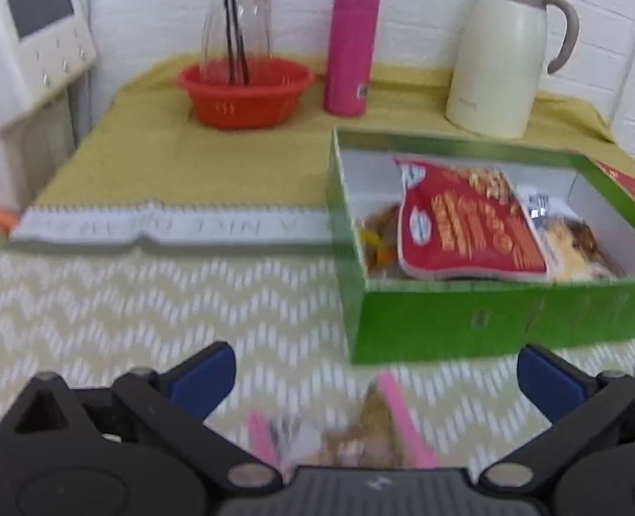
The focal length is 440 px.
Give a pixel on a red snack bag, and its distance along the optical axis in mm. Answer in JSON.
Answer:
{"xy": [463, 218], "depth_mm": 299}

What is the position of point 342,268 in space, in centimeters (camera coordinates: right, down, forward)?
(1.7, 0.7, 29.8)

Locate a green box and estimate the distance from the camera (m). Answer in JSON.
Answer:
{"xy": [516, 320], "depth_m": 0.247}

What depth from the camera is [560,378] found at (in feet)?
0.33

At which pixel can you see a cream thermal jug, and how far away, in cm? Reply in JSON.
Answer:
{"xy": [503, 59], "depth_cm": 52.8}

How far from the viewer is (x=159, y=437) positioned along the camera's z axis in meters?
0.07

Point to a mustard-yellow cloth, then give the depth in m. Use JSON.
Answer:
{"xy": [180, 147], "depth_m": 0.484}

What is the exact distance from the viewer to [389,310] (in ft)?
0.77

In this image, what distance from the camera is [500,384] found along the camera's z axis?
25.6 centimetres

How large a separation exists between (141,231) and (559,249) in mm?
335

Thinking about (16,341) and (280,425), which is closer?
(280,425)

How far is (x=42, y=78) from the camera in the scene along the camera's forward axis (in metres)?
0.44

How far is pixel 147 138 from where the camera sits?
50.2 centimetres

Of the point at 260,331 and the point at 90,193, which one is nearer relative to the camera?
the point at 260,331

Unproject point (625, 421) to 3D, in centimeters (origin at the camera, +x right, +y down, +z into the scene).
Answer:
(6.1, 3.5, 6.9)

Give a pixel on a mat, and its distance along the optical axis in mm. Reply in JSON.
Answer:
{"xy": [132, 307], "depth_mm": 290}

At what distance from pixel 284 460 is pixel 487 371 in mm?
147

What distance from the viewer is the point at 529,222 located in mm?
307

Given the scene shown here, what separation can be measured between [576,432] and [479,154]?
1.246 ft

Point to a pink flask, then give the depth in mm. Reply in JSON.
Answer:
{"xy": [352, 46], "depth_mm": 541}

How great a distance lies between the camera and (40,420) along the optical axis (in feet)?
0.26

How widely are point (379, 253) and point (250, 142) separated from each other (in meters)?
0.26

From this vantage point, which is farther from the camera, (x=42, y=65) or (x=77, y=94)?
(x=77, y=94)
